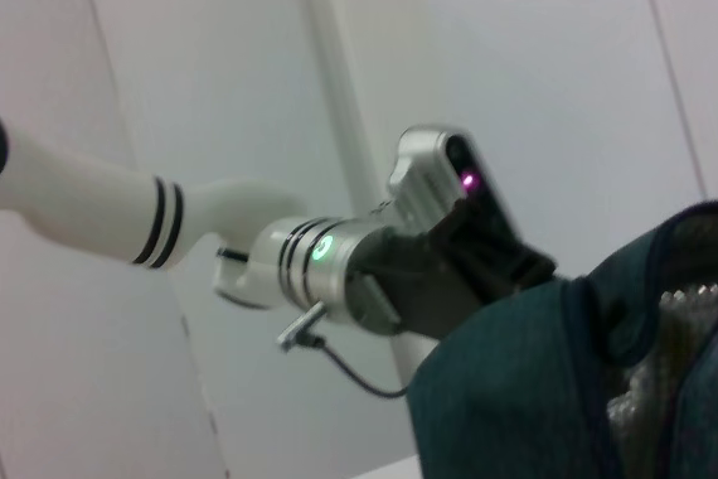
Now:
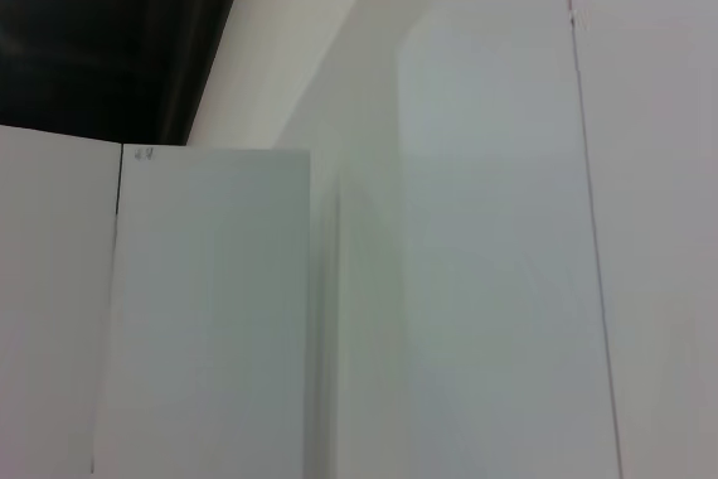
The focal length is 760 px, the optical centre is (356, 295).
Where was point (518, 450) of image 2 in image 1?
[548, 43]
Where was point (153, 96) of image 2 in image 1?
out of view
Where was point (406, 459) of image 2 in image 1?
[440, 105]
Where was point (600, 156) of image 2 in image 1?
out of view
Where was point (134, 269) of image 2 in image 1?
[117, 16]
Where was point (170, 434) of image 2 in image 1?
[211, 164]
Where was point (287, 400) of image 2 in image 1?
[307, 103]
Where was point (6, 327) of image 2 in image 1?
[23, 107]
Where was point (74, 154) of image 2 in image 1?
out of view
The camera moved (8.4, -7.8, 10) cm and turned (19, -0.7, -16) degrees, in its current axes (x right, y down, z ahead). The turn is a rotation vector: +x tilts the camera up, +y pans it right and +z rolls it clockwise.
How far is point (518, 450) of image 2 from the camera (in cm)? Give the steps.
Same point in image 1: (548, 43)
Lens distortion: small
Corrected for the turn = (548, 43) rotated by (-19, 0.7, 16) degrees = (575, 361)
Shift in y = 361 - 450 = -89 px
Pixels from centre = 361 - 295 = 66 px
Depth = (focal length · move down - pixels from centre · move ahead) / shift = (760 · (-7.8) - 66 · 10) / (-89) = (-5928 - 660) / (-89) = -6588 / (-89) = 74.0 cm
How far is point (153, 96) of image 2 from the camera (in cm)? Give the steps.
Same point in image 1: out of view, so can't triangulate
Depth ≈ 401.2 cm
